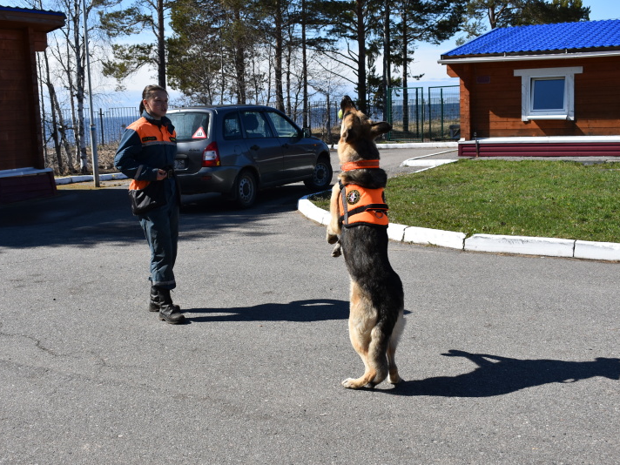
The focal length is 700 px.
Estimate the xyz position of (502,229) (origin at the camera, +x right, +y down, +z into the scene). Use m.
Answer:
(2.41, -0.04, 8.77)

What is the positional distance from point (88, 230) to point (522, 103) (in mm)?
13543

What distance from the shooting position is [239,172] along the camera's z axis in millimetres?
12016

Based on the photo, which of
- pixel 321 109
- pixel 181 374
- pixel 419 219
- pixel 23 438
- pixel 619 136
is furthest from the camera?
pixel 321 109

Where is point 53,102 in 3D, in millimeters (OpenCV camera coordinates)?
(-9497, -4821, 25584)

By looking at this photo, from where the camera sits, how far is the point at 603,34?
19538mm

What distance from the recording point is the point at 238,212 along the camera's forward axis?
39.0ft

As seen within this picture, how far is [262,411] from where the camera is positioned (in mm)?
4061

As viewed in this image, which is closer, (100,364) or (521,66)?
(100,364)

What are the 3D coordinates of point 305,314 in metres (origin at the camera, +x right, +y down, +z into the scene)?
(-0.04, 0.71, 6.00)

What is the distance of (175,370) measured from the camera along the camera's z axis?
4755 mm

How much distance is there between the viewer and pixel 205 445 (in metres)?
3.65

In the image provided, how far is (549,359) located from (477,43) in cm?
1740

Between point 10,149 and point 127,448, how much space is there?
12.9 meters

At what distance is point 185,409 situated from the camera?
13.5ft

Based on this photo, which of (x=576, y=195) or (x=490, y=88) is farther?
(x=490, y=88)

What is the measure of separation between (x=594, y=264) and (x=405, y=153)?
16137 mm

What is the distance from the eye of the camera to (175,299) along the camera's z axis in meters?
6.60

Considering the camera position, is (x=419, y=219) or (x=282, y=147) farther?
(x=282, y=147)

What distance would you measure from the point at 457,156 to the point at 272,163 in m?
9.02

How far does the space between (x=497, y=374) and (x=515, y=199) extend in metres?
6.71

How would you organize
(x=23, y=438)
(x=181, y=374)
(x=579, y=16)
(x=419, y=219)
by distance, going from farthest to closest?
1. (x=579, y=16)
2. (x=419, y=219)
3. (x=181, y=374)
4. (x=23, y=438)

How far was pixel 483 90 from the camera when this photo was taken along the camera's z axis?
795 inches
